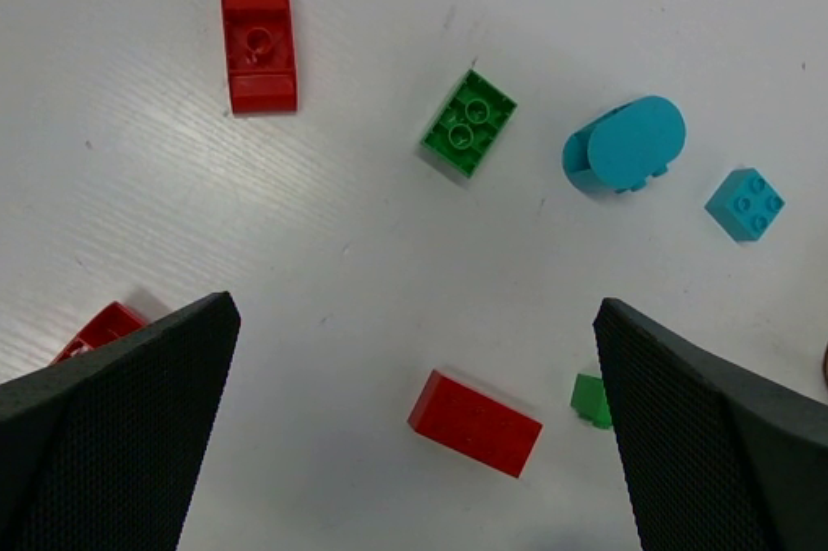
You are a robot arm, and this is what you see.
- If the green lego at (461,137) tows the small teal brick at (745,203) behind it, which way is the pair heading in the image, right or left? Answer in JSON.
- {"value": "left"}
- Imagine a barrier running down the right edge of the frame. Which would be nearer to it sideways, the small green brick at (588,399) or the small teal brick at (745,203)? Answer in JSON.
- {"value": "the small teal brick"}
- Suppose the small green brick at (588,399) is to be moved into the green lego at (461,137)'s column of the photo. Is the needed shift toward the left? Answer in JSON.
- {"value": "yes"}
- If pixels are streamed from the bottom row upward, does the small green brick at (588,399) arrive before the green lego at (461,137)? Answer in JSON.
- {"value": "yes"}
